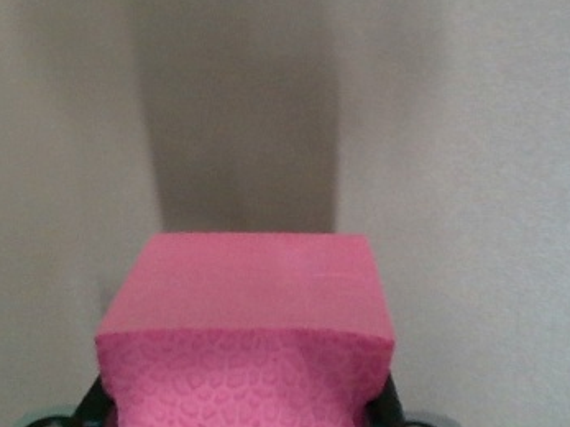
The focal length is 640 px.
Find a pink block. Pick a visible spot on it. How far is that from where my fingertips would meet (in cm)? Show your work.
Where the fingertips would meet: at (251, 398), depth ≈ 16.4 cm
Pink block: at (243, 344), depth ≈ 12.7 cm
Forward = object depth − fingertip depth = 12.7 − 16.4 = -3.7 cm
Right of the fingertips ≈ 0.1 cm
Down from the fingertips ≈ -2.5 cm
Straight-line distance = √(forward² + right² + down²) = √((-3.7)² + 0.1² + (-2.5)²) = 4.5 cm
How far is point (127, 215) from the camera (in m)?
0.246
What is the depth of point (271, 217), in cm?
23.2
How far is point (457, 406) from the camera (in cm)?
23.4
